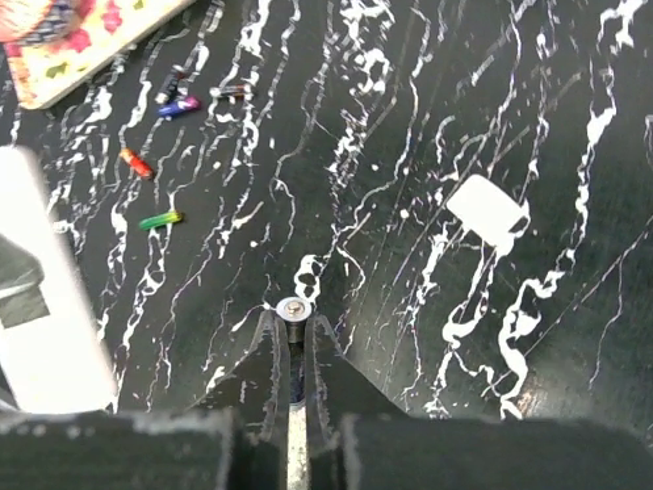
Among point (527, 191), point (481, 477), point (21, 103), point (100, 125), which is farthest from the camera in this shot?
point (21, 103)

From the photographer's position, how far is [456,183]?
41.5 cm

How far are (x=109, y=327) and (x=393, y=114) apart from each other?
0.336 metres

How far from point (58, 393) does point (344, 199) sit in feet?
0.888

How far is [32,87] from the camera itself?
1.946ft

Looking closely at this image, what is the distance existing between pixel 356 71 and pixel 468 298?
223mm

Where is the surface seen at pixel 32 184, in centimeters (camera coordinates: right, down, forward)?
(-13.7, -2.8, 23.4)

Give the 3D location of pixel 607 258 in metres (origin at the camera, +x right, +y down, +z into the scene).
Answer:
(0.198, 0.009, 0.368)

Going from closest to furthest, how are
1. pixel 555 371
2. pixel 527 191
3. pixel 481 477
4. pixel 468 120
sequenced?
pixel 481 477 → pixel 555 371 → pixel 527 191 → pixel 468 120

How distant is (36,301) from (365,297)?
249mm

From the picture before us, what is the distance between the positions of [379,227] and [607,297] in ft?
0.569

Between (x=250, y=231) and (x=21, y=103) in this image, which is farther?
(x=21, y=103)

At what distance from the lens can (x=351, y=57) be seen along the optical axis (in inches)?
18.47

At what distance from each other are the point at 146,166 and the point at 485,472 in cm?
52.9

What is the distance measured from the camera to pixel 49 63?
1.946 feet

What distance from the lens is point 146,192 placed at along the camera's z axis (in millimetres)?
514

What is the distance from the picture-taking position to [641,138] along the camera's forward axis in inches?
14.87

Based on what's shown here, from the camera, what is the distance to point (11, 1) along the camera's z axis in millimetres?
583

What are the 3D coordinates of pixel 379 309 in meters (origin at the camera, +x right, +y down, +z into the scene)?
(0.042, 0.052, 0.414)

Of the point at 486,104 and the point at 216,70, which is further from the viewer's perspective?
the point at 216,70

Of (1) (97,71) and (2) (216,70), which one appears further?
(1) (97,71)

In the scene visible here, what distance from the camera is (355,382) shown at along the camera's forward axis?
0.097 meters

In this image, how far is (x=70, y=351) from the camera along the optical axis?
0.240 meters
